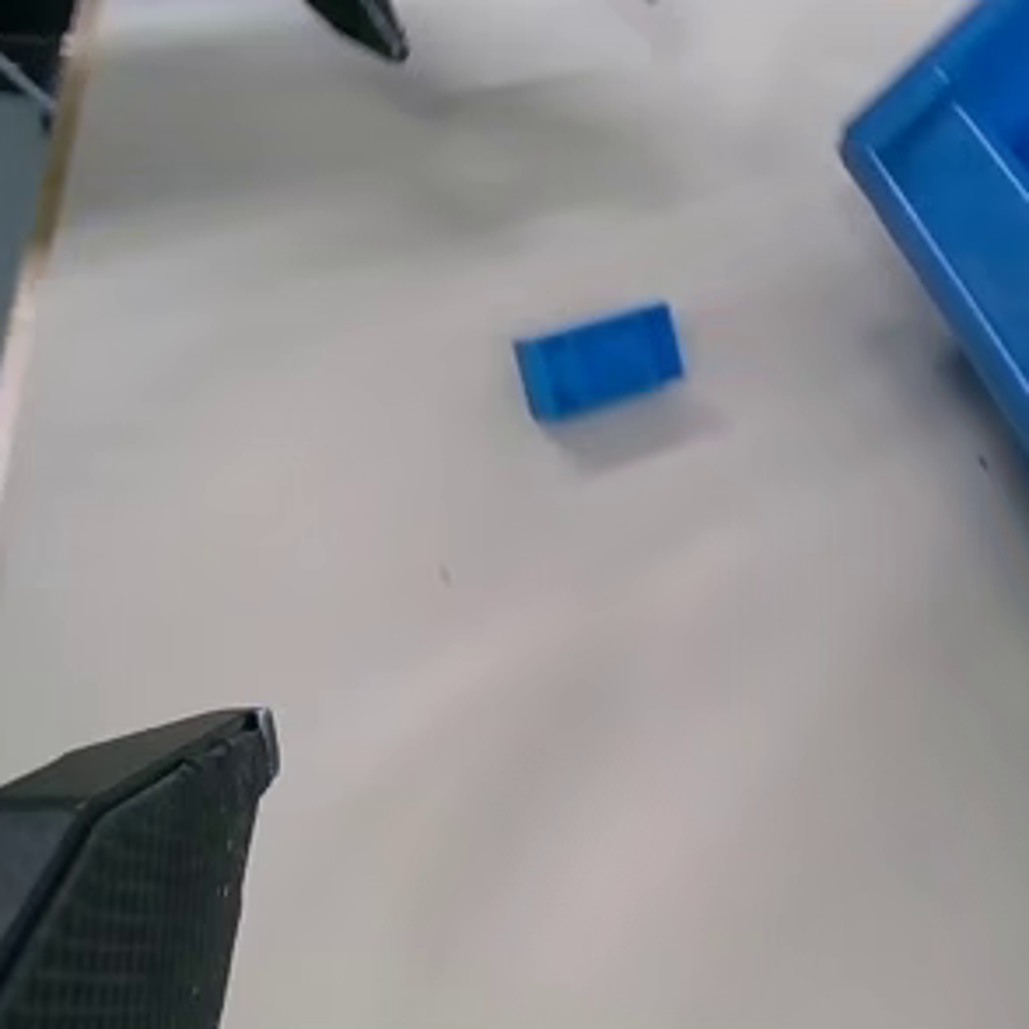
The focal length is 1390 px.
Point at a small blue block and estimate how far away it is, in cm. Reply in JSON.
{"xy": [593, 365], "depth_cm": 26.8}
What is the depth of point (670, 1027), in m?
0.19
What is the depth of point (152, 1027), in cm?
7.7
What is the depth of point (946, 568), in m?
0.26
